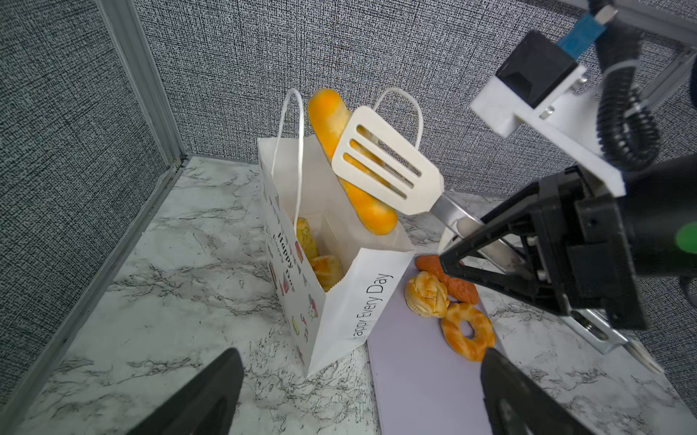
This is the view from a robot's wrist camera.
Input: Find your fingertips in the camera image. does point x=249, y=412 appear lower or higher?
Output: Lower
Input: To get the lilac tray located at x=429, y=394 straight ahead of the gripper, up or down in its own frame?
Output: Down
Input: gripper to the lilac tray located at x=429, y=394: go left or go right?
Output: Right
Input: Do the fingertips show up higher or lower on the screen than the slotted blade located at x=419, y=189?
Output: Lower
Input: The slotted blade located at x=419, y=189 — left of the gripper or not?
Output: No
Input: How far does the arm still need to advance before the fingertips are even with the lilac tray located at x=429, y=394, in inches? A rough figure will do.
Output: 7 in
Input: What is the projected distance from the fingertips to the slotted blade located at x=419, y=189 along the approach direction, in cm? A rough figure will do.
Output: 11 cm
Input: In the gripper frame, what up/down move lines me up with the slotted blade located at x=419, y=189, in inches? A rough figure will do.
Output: 1 in up
